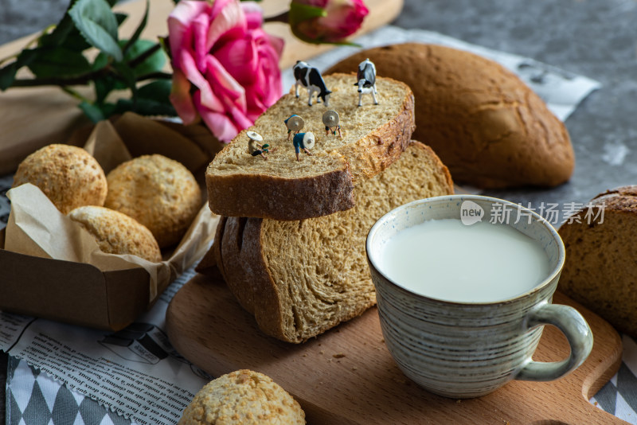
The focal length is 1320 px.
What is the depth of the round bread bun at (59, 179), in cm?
70.8
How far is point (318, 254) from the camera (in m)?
0.674
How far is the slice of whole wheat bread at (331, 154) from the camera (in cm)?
65.9
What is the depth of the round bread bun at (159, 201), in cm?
72.9
